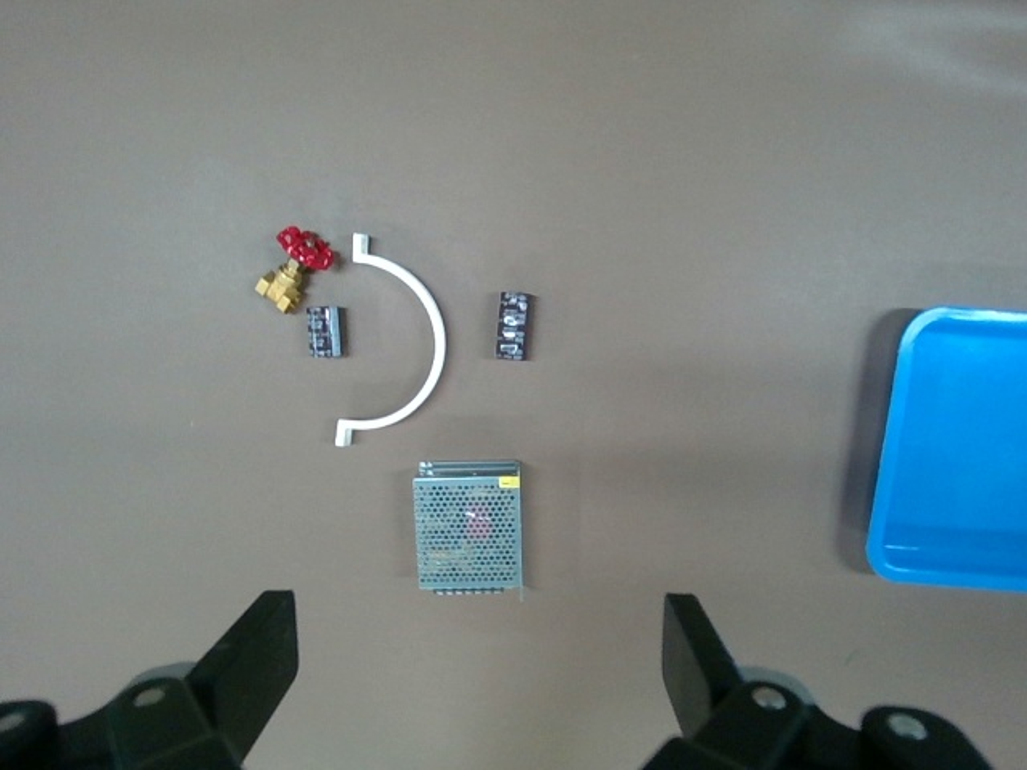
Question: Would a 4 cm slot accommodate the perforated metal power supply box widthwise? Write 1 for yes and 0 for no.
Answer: 0

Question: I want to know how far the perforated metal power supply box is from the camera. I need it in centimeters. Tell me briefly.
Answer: 57.6 cm.

